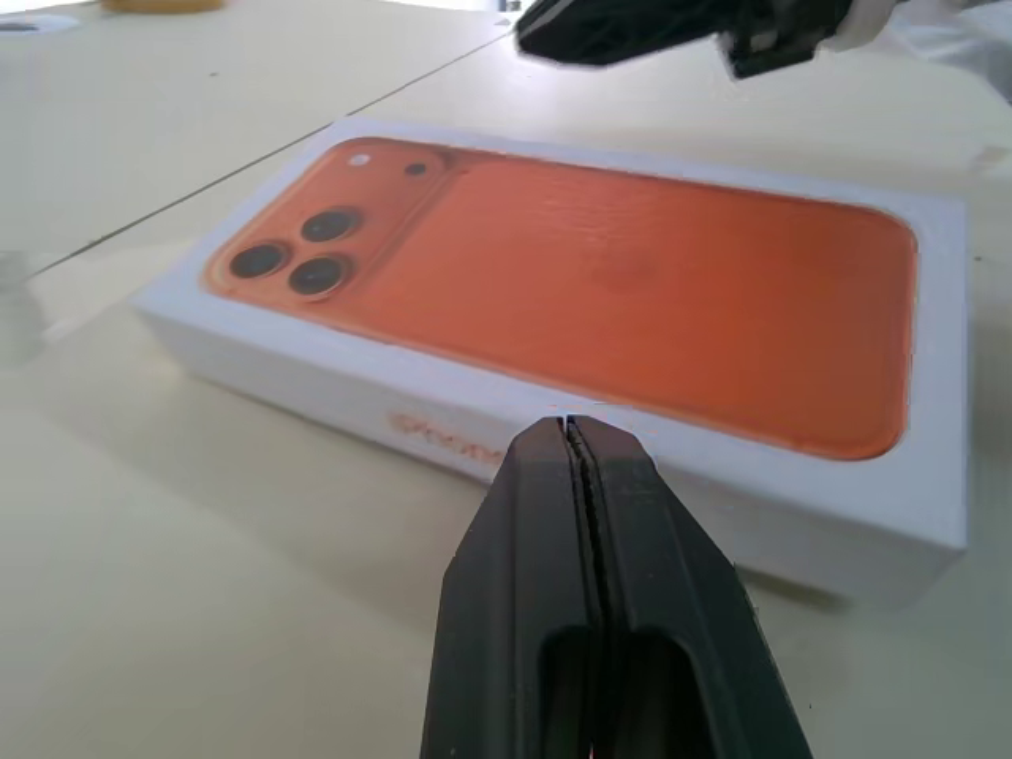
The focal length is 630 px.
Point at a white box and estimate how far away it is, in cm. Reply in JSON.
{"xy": [870, 528], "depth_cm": 10.0}
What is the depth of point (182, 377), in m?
0.179
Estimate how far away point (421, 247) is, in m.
0.164
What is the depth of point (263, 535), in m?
0.137
